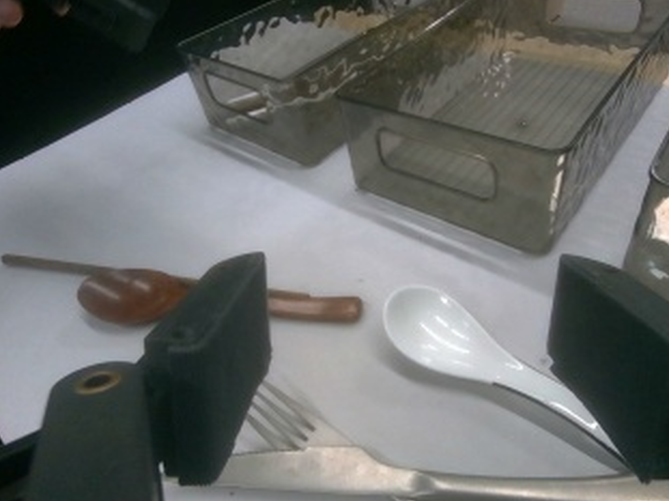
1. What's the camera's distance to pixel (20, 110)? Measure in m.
Approximately 0.579 metres
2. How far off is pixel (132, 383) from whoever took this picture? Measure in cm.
Approximately 6.5 centimetres
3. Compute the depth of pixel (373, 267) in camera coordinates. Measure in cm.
Approximately 29.7 centimetres
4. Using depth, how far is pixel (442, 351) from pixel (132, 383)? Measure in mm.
Approximately 188 millimetres
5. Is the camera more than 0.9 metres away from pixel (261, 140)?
No
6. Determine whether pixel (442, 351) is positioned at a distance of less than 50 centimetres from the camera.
Yes
